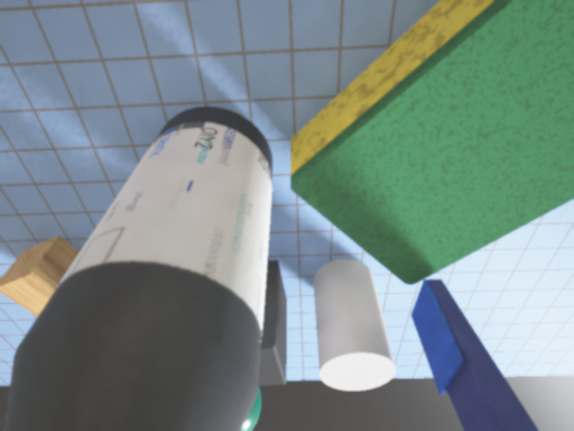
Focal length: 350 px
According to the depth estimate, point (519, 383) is 27.4 centimetres from the camera.
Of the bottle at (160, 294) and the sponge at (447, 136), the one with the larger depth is the sponge.
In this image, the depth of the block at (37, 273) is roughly 15.8 centimetres.
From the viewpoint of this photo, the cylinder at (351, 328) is 15.3 centimetres away.
